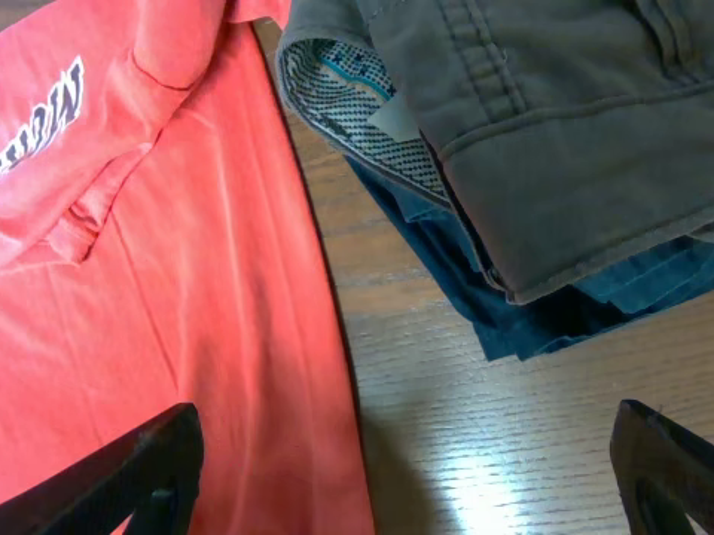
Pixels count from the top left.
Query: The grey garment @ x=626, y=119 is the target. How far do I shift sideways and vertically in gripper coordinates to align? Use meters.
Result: The in-plane displacement from the gripper axis to the grey garment @ x=626, y=119 amounts to 0.050 m to the right and 0.056 m up.
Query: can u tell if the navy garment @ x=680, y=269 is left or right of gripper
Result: The side of the gripper that the navy garment @ x=680, y=269 is on is the right.
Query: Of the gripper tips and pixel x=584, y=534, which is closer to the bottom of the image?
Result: Pixel x=584, y=534 is closer to the bottom edge than the gripper tips.
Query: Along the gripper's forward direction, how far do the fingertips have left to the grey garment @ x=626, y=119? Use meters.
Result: Along the gripper's pointing direction, the grey garment @ x=626, y=119 lies ahead of the fingertips by 0.039 m.
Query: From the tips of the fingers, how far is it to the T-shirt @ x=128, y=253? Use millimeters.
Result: The Euclidean distance from the gripper fingertips to the T-shirt @ x=128, y=253 is 246 mm.
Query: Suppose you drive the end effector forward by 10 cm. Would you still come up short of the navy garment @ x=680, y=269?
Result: no
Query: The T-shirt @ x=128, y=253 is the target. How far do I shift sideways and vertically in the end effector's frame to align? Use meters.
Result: To line the gripper up with the T-shirt @ x=128, y=253 in its own frame, it should move 0.160 m to the left and 0.038 m down.
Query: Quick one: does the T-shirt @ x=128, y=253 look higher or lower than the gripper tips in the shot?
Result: In the shot, the T-shirt @ x=128, y=253 appears higher than the gripper tips.
